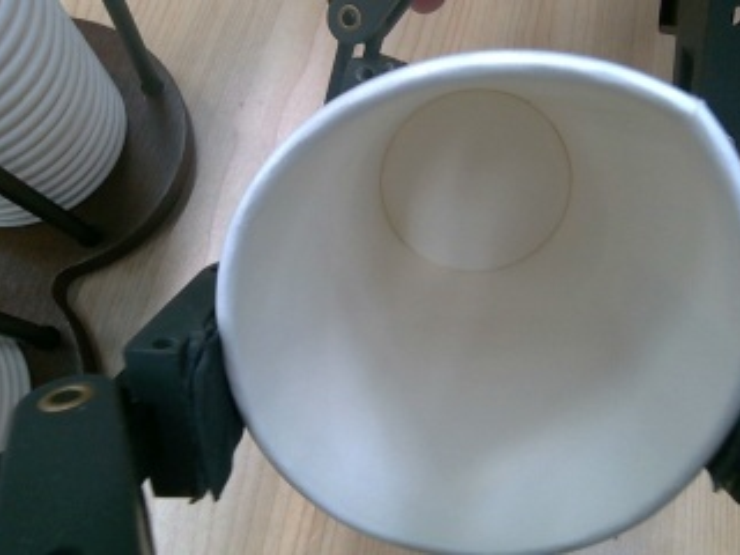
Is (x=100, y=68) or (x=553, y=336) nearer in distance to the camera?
(x=553, y=336)

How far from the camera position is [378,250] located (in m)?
0.136

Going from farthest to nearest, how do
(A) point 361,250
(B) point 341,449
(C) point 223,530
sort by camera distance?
(C) point 223,530
(A) point 361,250
(B) point 341,449

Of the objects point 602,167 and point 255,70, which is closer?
point 602,167

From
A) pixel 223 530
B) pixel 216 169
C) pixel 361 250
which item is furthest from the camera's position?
pixel 216 169

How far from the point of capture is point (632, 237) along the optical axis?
87 mm

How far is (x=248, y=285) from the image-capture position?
0.254ft

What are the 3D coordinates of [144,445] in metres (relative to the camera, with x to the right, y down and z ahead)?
(-0.031, 0.023, 0.072)

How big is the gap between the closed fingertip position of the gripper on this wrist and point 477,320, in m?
0.019

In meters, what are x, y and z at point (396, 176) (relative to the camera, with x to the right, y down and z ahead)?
(0.008, -0.028, 0.140)

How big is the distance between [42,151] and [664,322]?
174mm

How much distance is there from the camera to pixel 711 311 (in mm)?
69

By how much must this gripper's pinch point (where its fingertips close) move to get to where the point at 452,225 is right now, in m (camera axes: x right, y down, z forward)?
(0.009, -0.023, 0.033)

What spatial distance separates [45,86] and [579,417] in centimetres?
16.5

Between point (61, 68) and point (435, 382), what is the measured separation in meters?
0.144

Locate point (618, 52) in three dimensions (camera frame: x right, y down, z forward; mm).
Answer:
(120, -109, 235)

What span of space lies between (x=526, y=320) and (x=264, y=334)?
64 mm

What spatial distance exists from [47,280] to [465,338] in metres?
0.148

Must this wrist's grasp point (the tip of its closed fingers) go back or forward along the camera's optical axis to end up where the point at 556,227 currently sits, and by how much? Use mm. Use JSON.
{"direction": "forward", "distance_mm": 21}

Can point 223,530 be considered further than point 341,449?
Yes

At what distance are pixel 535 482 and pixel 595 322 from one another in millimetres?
32

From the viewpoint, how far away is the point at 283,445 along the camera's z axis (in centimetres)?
8.0

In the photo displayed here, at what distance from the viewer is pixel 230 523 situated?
17.3 cm

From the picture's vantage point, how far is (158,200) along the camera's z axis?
0.190 metres

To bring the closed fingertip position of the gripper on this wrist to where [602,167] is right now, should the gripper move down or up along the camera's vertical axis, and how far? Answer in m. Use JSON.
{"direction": "up", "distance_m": 0.028}

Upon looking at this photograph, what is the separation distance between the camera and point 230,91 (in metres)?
0.215

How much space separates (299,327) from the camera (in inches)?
3.59
